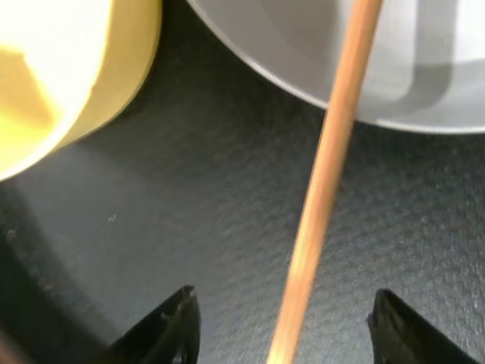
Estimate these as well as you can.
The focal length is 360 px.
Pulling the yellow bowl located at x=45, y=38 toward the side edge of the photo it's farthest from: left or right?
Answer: right
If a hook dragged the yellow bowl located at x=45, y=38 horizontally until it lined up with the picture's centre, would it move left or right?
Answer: right
